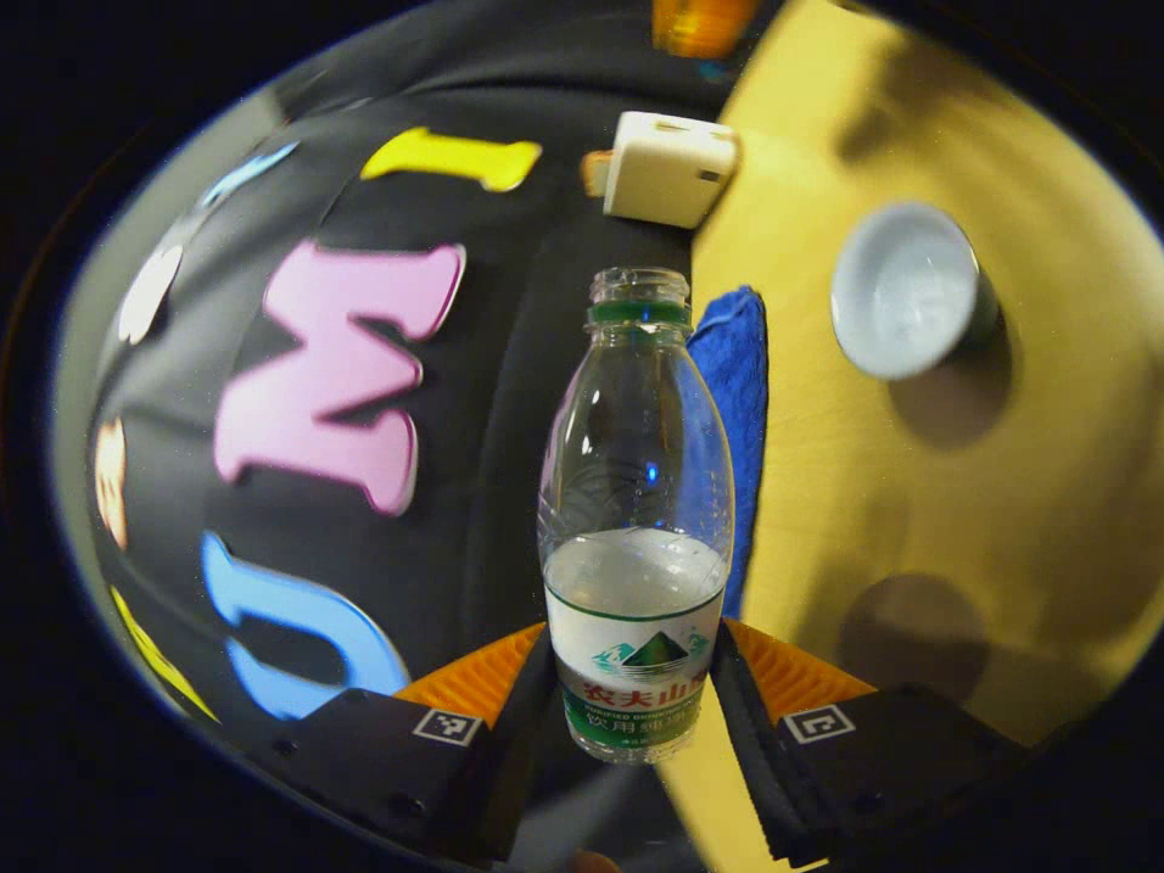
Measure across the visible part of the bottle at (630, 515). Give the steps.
Physical span ~ 5.4 cm
Opposite edges: (538, 515), (733, 515)
Span in pixels = 733 - 538 = 195 px
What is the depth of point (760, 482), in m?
0.297
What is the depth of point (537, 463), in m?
0.436
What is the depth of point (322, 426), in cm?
35.1
